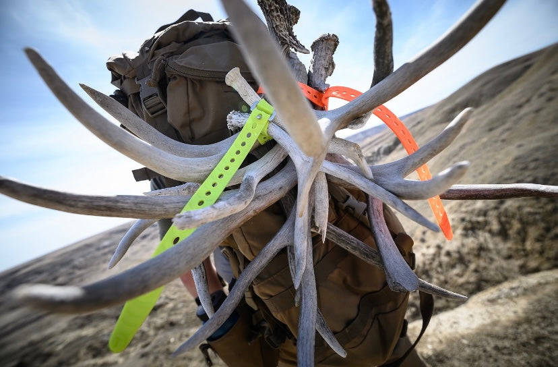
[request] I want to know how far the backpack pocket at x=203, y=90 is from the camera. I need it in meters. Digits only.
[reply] 0.569
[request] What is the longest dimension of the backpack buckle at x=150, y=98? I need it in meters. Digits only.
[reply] 0.083
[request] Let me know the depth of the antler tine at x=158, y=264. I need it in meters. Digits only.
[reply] 0.339
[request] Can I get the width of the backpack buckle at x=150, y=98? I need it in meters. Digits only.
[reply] 0.039
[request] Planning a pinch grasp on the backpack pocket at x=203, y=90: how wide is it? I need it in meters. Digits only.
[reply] 0.201
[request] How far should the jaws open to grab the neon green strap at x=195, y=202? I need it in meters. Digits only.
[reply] 0.030
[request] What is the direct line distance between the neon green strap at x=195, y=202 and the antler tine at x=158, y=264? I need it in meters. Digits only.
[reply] 0.096
